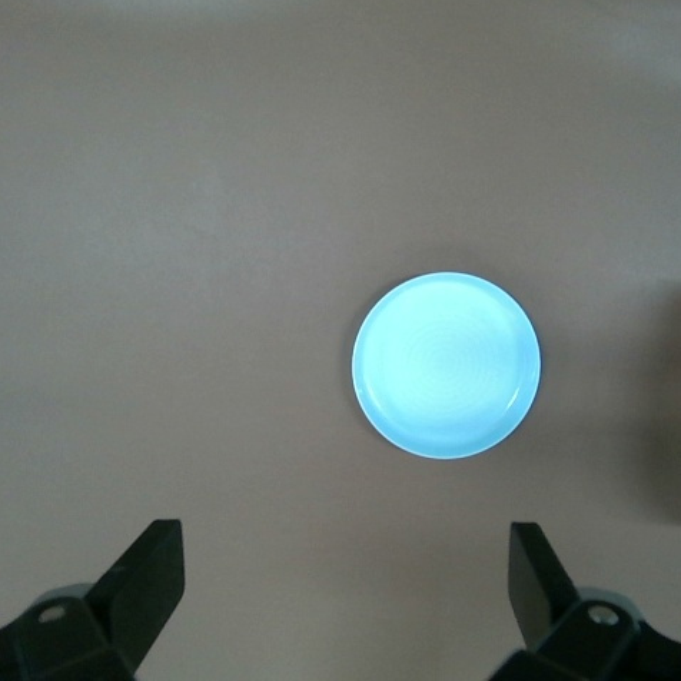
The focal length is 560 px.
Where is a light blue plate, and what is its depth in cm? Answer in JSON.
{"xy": [448, 355], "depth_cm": 56.2}
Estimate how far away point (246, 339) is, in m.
0.56
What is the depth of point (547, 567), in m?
0.12
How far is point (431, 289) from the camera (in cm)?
55.1
